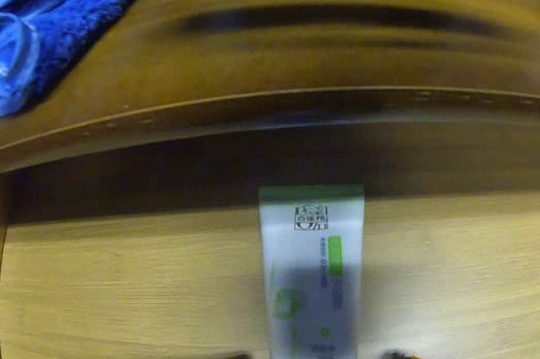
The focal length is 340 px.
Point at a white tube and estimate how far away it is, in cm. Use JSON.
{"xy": [311, 217], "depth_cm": 15.9}
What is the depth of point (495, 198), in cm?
18.5
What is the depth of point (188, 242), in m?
0.18
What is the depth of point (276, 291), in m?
0.15
